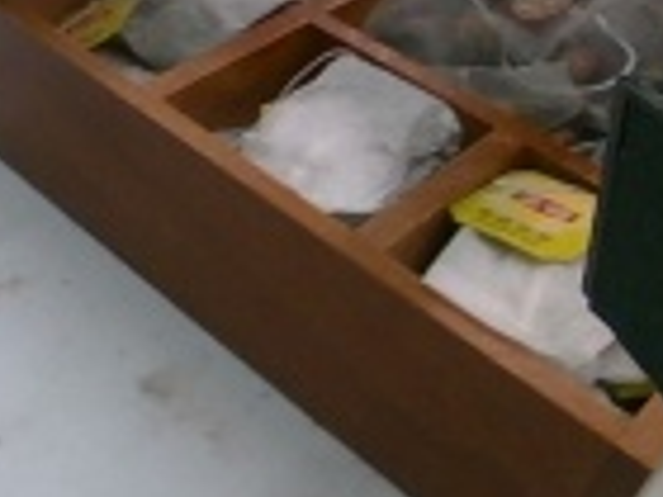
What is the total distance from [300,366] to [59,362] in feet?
0.187

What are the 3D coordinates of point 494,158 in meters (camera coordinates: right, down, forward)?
(0.036, -0.021, 0.245)

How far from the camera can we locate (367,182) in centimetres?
23.0

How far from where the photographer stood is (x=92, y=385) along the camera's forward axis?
23.9 cm

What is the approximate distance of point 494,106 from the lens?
0.849ft

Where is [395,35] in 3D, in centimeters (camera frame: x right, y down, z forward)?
(1.7, -5.9, 28.7)

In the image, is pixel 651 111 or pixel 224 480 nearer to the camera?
pixel 651 111

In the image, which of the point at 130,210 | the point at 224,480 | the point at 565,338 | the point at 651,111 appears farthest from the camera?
the point at 130,210

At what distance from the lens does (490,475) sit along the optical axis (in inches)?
8.51

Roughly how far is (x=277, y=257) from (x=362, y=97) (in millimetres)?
49

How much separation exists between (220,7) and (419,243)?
0.091 m

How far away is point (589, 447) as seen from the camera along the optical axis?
19.6cm

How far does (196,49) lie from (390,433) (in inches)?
4.31

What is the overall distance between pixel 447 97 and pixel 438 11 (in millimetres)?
45

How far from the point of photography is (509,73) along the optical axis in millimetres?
268

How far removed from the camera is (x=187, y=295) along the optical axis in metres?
0.255

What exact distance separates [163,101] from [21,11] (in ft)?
0.166

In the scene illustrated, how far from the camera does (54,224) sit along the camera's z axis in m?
0.273

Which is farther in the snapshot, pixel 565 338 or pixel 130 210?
pixel 130 210

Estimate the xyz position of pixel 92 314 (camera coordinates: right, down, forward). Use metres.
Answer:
(-0.060, 0.017, 0.254)

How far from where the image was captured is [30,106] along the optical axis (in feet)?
0.859

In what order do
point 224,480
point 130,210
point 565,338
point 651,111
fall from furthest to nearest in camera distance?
1. point 130,210
2. point 224,480
3. point 565,338
4. point 651,111

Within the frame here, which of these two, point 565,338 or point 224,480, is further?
point 224,480
